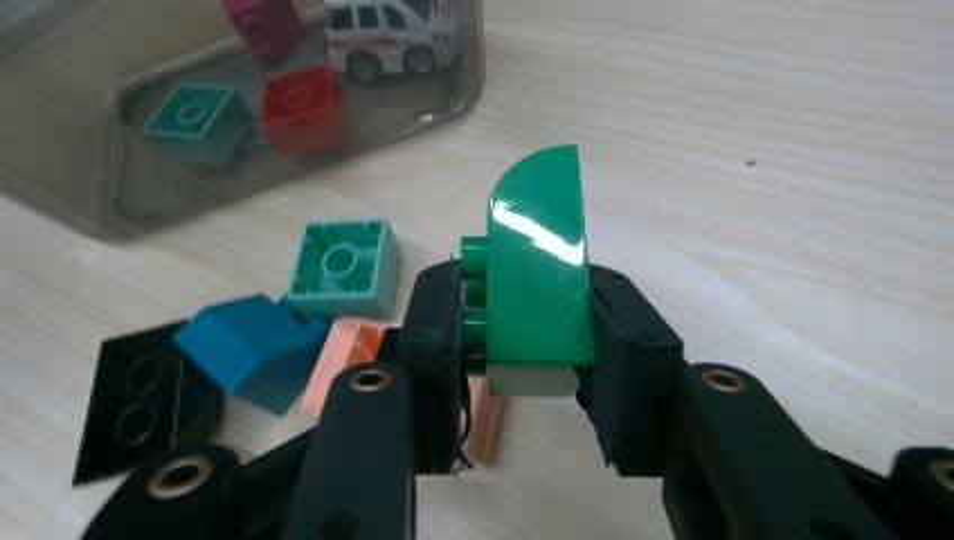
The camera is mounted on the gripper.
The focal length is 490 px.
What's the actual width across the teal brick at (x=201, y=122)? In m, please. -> 0.031 m
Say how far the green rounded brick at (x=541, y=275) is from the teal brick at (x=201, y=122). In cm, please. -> 15.3 cm
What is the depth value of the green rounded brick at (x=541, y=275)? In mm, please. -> 92 mm
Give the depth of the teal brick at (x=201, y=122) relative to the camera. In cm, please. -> 17.9 cm
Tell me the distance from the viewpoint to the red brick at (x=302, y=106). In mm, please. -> 191 mm
